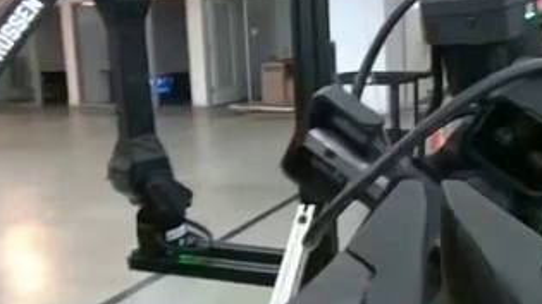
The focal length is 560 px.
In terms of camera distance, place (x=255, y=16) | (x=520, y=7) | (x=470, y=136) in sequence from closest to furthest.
1. (x=470, y=136)
2. (x=520, y=7)
3. (x=255, y=16)

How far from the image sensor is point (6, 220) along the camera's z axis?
3.929 meters

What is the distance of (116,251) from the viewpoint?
3.242 m

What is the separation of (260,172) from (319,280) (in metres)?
4.255

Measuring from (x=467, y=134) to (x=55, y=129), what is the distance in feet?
20.146

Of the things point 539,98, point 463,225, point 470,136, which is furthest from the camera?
point 470,136

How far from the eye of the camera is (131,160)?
745mm

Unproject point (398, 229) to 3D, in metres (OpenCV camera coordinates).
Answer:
(0.019, 0.011, 0.081)

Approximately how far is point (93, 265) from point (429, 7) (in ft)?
9.946

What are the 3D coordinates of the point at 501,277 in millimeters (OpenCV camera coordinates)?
(28, 15, 65)

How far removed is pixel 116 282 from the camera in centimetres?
285.0

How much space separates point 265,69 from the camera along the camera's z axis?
18.019 feet

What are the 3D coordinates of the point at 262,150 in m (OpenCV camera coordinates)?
(-0.051, -0.022, 4.925)

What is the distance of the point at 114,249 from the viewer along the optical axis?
3.272 m

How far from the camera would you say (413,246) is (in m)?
0.075

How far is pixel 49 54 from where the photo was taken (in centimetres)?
579.0

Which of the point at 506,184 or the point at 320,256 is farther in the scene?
the point at 320,256

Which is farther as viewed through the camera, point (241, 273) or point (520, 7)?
point (241, 273)

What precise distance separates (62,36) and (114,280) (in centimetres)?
357.8

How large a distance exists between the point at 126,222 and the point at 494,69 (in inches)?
141.29

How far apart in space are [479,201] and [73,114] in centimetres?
625.6

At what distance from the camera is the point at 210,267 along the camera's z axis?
2.441 feet
